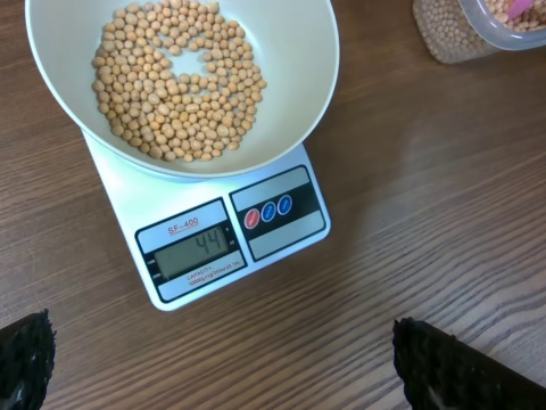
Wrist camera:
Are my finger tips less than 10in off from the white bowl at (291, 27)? Yes.
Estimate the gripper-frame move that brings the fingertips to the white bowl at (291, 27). Move the gripper 1.5in to the right, 2.8in up and 7.9in forward.
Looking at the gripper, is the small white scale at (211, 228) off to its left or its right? That's left.
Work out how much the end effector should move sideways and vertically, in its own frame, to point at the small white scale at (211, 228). Shift 0.6in to the left and 2.4in down.
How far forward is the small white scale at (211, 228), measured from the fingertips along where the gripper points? About 6.4in, forward only.
